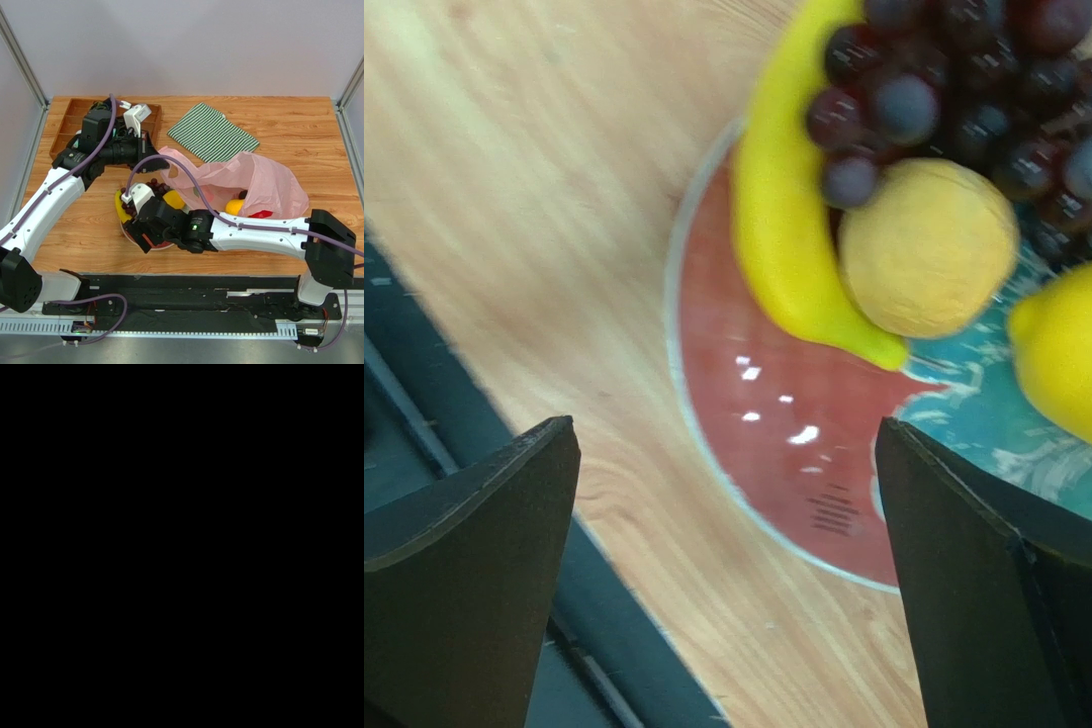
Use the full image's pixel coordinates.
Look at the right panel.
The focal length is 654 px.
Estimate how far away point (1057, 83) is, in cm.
20.2
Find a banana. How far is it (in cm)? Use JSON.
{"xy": [783, 228], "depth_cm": 22.4}
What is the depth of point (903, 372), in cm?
26.1
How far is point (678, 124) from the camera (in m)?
0.28
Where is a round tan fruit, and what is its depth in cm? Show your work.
Position in the image: (925, 245)
Endpoints: (863, 312), (991, 184)
Size in pixels = sqrt((991 - 863)^2 + (312 - 184)^2) = 181 px
Actual size: about 5.7 cm
Distance from the camera = focal length * actual size / size in pixels = 654 * 5.7 / 181 = 20.6 cm
